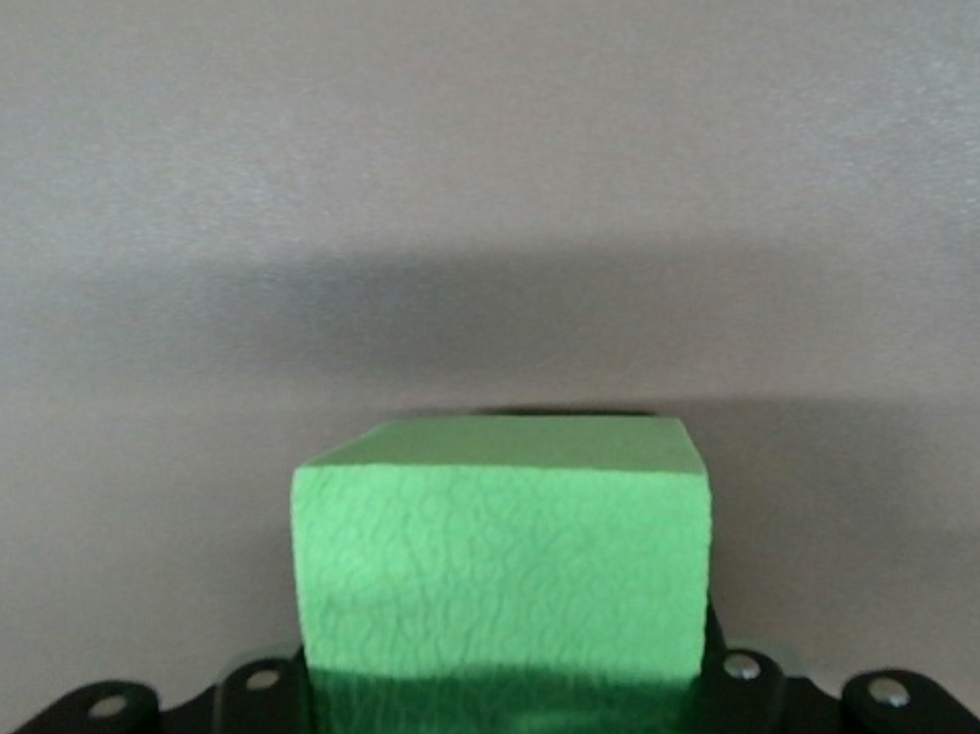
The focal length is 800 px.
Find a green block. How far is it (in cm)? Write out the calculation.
Position in the image: (504, 568)
Edge pixels: (300, 605), (705, 605)
Apparent span = 705 − 300 = 405 px
Actual span ≈ 5.6 cm
Distance from the camera = focal length × actual span / apparent span = 800 × 5.6 / 405 = 11.1 cm
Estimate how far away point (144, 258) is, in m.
0.199
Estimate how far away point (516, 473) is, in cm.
10.7
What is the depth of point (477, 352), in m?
0.185
